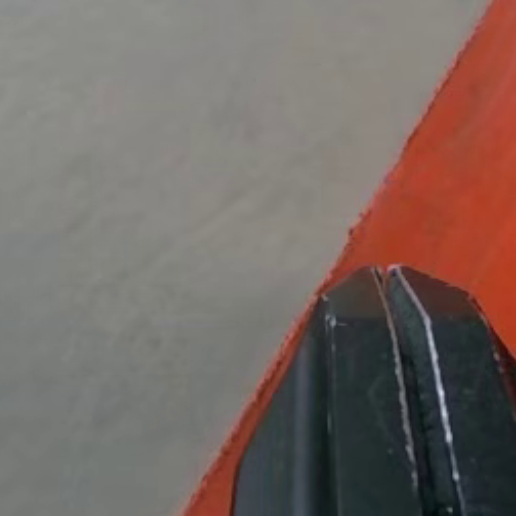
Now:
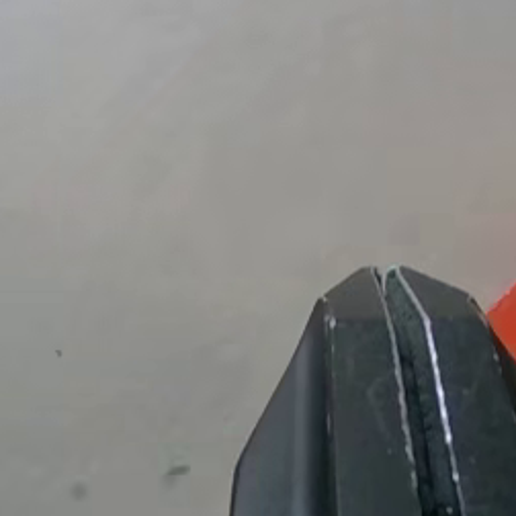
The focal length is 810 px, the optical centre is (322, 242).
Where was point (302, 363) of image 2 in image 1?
on the gripper
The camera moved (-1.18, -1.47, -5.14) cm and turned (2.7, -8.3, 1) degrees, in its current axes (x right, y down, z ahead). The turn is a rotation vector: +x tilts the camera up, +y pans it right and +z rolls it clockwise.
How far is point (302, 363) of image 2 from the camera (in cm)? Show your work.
In image 1: it moves with the camera, so can't triangulate
Depth ≈ 7.4 cm
